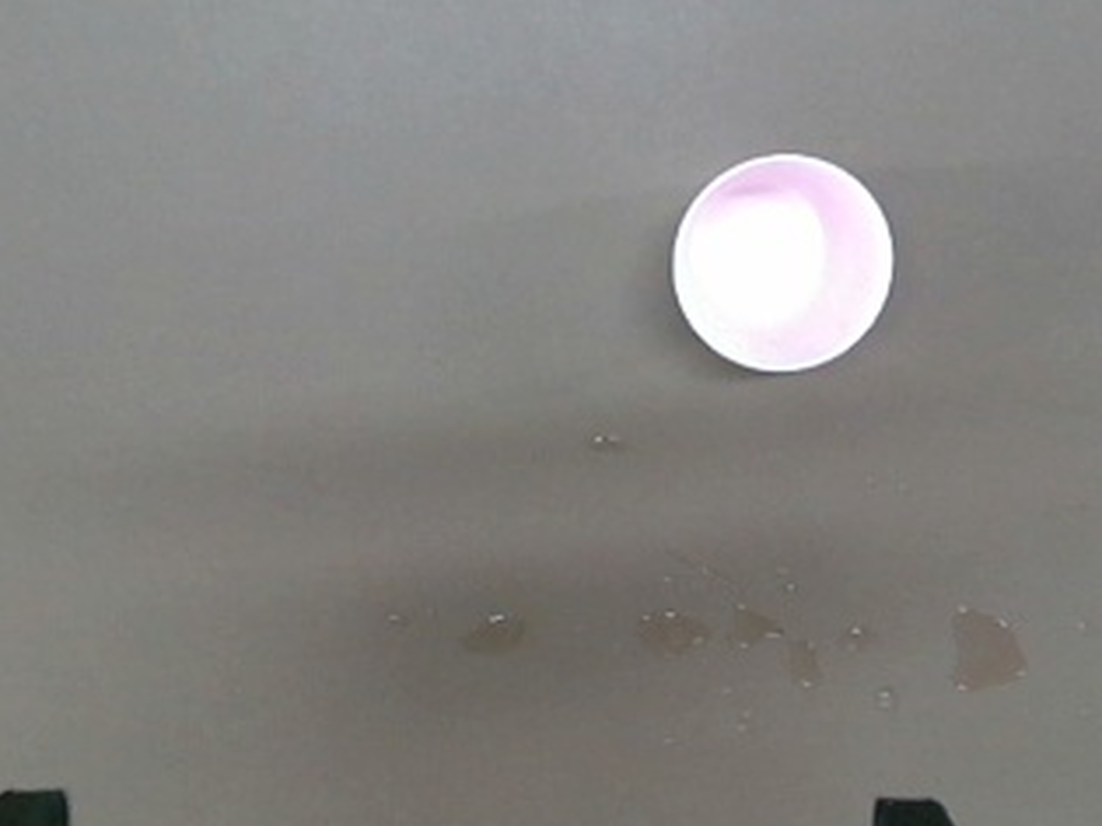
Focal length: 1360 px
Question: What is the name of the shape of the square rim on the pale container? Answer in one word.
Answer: Circular

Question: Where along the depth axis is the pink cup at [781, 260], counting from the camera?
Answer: 550 mm

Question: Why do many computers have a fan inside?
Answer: The fan moves air over hot parts such as the processor to keep them from overheating.

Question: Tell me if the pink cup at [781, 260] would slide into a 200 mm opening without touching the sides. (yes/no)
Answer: yes

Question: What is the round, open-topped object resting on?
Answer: It is resting on a plain grey surface.

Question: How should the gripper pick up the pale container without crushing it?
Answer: Grip its sides gently.

